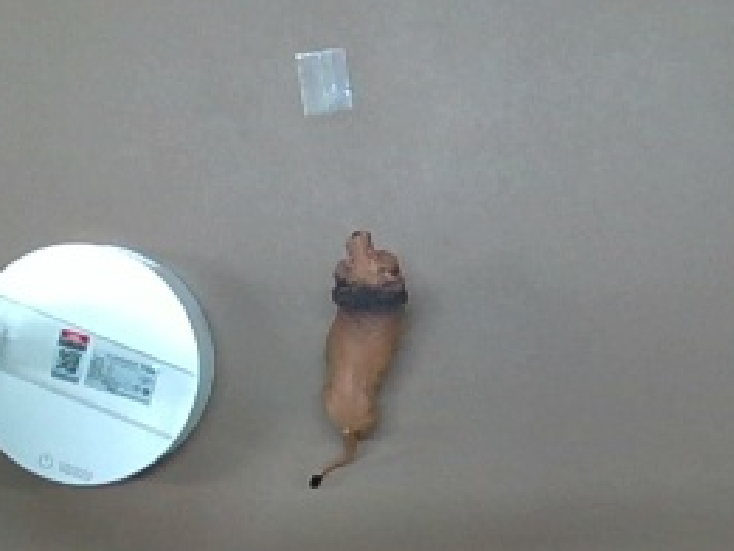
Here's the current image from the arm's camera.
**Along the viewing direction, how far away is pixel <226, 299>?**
21.6 in

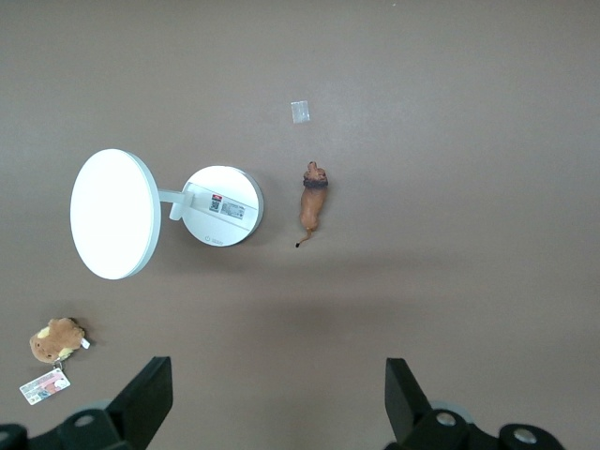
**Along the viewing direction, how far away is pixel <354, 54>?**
20.2 in

